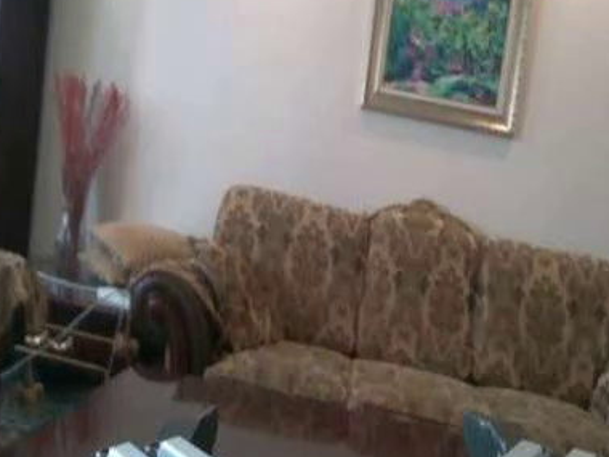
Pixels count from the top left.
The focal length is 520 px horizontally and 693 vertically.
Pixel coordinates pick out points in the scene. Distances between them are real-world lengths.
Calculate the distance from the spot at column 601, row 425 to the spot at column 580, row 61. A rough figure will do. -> 1.5 meters
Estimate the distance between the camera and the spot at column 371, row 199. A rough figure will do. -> 2.8 meters
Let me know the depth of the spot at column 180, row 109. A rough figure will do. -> 2.9 meters
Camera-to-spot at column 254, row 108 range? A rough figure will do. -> 2.9 meters
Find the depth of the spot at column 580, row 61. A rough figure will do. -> 2.7 meters
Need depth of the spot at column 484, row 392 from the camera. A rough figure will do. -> 2.2 meters
